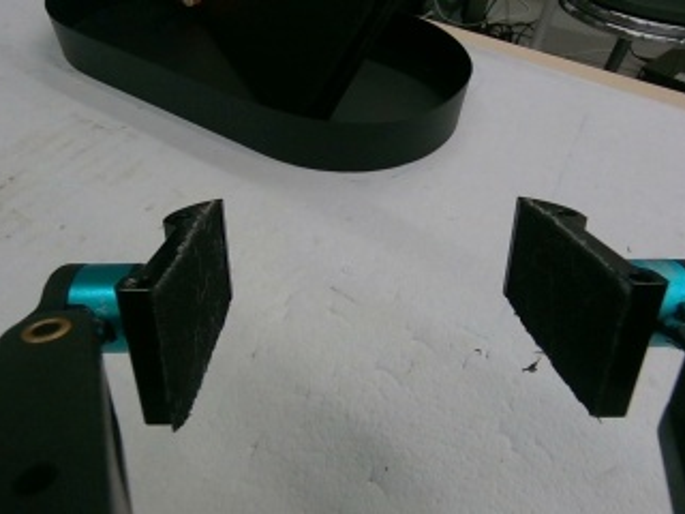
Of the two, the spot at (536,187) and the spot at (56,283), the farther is the spot at (536,187).
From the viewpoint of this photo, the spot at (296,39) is 26.2 cm away.
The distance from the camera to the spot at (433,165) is 25.5 cm.
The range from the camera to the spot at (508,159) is 26.3 cm.
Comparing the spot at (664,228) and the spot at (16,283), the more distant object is the spot at (664,228).
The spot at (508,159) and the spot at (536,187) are 2.5 cm apart.
